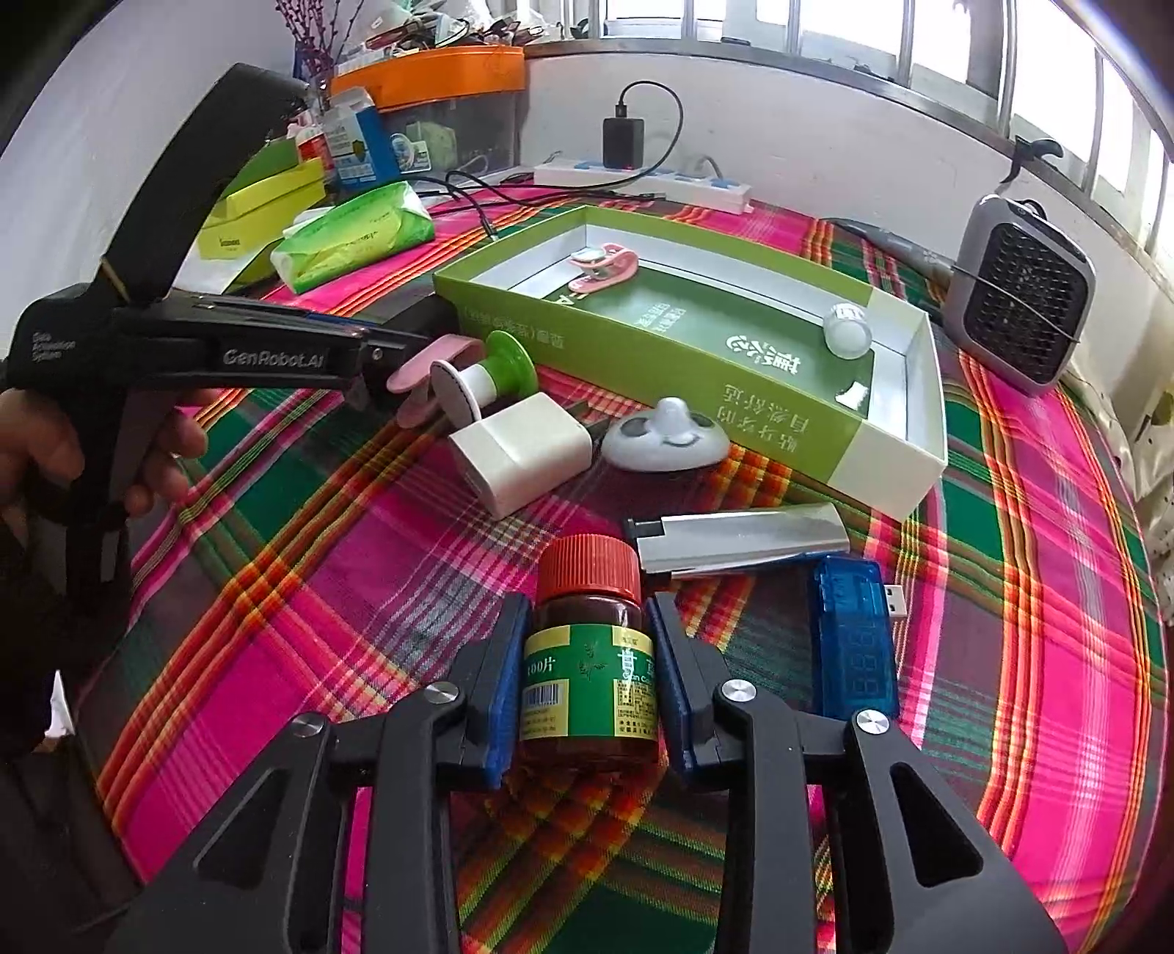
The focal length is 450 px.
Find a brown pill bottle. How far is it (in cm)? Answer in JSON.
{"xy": [588, 674], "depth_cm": 8.8}
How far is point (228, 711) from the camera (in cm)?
10.1
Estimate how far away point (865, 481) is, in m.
0.147
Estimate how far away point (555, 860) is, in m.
0.084
